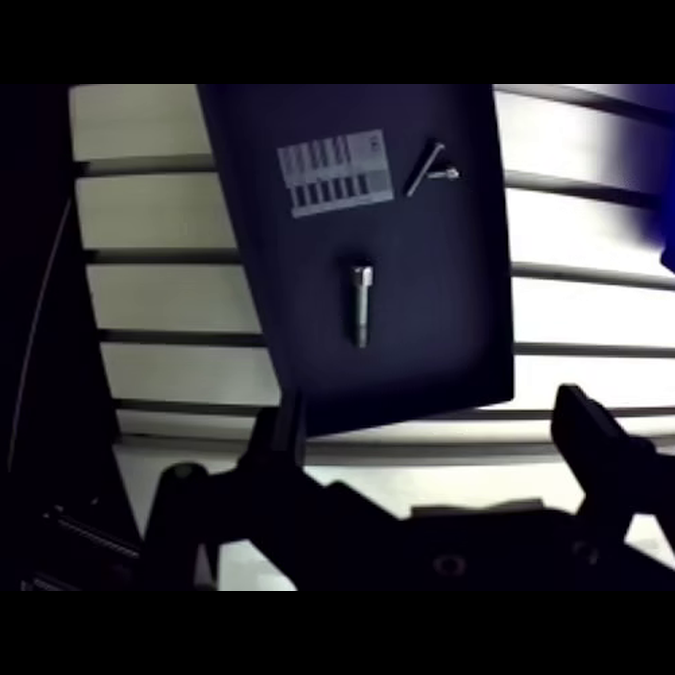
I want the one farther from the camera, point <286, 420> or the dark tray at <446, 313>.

dark tray at <446, 313>

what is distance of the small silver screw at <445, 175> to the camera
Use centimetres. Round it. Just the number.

24

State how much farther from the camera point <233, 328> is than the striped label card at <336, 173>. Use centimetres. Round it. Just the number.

5

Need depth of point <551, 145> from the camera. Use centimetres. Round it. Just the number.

24

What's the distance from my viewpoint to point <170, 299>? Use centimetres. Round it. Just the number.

28

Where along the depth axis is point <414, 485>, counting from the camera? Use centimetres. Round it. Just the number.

33

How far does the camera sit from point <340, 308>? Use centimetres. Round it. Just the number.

28

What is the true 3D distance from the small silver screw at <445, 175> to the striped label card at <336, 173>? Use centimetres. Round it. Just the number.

5

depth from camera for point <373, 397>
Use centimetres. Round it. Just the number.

30

